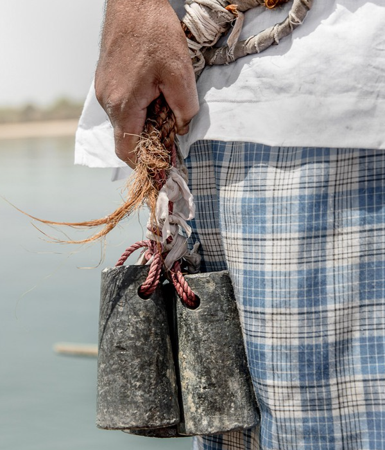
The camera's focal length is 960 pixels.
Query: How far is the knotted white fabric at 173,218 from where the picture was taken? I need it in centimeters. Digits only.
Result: 89.3
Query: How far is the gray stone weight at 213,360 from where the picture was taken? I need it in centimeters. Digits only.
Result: 86.7
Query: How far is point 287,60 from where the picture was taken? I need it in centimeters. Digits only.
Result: 82.6
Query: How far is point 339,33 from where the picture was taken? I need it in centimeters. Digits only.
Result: 80.8
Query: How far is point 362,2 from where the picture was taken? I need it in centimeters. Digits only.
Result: 80.7
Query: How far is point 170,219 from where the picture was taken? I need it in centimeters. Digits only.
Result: 89.3
